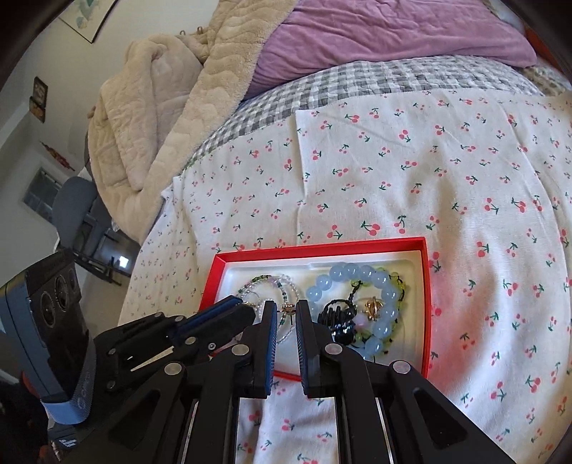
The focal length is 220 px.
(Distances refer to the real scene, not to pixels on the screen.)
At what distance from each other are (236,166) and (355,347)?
0.307 metres

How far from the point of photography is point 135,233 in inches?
22.81

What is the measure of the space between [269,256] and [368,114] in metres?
0.207

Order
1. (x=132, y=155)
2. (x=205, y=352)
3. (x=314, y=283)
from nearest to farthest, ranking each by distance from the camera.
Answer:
(x=205, y=352) → (x=314, y=283) → (x=132, y=155)

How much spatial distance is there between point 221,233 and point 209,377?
0.243m

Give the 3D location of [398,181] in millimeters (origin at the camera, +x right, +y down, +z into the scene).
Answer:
(112, -70, 192)

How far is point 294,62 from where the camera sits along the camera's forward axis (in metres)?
0.354

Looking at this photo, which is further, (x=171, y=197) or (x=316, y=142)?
(x=171, y=197)

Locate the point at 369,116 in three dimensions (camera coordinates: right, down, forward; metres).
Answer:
(0.099, -0.163, 0.216)

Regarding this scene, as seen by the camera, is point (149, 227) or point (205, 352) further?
point (149, 227)

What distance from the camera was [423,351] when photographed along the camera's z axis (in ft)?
0.324

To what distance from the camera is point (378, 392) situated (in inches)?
2.51

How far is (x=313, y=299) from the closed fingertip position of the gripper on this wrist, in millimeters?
28

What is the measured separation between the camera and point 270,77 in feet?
1.296

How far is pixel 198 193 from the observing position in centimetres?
36.7

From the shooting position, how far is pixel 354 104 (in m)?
0.224

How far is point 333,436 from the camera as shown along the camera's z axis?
0.125 m

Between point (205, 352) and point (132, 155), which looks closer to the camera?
point (205, 352)

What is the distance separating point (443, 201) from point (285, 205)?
17.0 cm

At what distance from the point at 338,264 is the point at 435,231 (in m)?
0.094

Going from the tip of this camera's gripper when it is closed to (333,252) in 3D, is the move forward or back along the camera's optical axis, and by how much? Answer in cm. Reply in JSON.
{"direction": "forward", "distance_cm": 2.5}

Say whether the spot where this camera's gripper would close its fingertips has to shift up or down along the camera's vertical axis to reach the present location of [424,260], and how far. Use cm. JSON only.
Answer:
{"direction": "up", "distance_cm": 3.1}

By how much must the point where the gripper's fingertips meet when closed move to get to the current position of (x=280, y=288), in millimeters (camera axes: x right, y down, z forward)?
(-7, -7, 44)

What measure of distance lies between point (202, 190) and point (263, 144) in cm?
14.7

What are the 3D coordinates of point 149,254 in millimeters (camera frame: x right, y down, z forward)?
(-321, 7, 443)

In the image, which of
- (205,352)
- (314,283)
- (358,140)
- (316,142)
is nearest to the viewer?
(205,352)

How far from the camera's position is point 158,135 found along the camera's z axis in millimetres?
547
